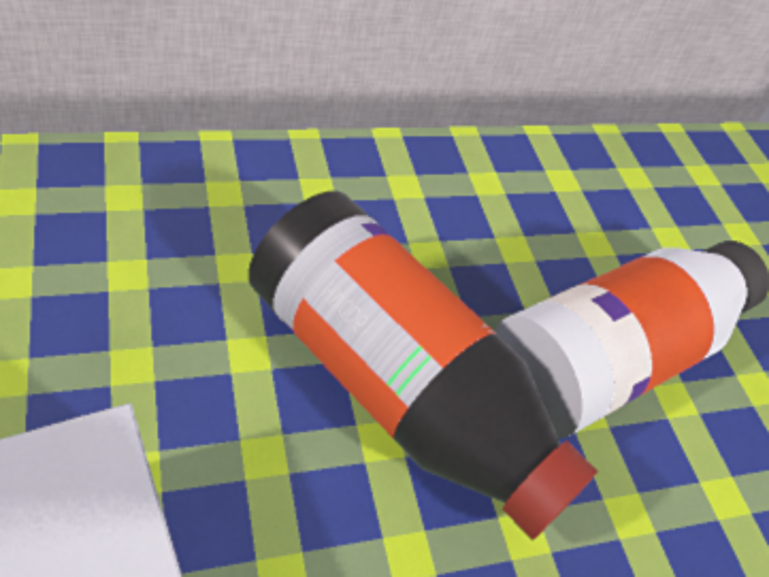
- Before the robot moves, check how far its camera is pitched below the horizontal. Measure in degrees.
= 51
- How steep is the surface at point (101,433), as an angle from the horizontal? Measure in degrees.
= 0
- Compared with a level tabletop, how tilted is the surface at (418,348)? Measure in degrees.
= 26
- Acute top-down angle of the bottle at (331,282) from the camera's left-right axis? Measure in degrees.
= 47
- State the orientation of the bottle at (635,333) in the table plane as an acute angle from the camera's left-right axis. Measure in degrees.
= 32
